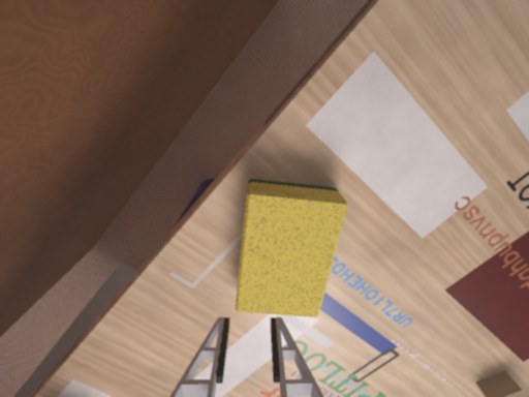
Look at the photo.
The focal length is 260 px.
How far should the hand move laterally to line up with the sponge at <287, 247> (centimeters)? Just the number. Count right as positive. 2.4
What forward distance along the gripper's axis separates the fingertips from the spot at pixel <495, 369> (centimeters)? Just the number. 8.8
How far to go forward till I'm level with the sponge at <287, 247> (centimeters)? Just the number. 5.9
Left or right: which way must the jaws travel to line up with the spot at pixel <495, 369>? right
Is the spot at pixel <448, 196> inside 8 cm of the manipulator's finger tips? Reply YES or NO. NO
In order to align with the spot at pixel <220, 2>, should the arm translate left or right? left
